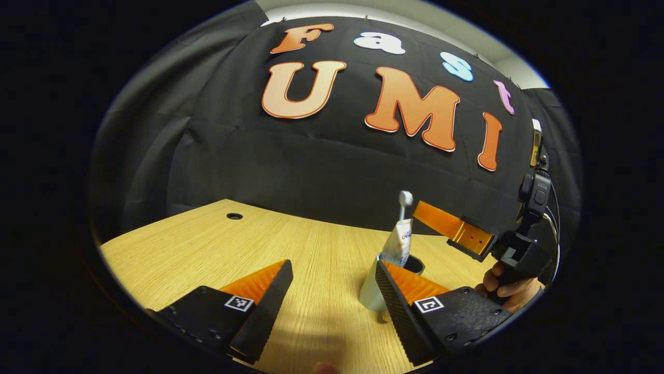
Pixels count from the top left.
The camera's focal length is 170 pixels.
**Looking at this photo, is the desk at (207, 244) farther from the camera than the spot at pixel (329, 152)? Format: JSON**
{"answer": false}

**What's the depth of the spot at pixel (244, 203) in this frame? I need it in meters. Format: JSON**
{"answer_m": 0.613}

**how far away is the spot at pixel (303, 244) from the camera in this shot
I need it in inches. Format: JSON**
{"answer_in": 16.4}

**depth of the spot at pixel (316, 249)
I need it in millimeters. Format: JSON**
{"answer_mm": 408}

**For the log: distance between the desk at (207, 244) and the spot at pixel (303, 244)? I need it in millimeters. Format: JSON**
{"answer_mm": 248}

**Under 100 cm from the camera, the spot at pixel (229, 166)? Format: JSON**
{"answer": true}

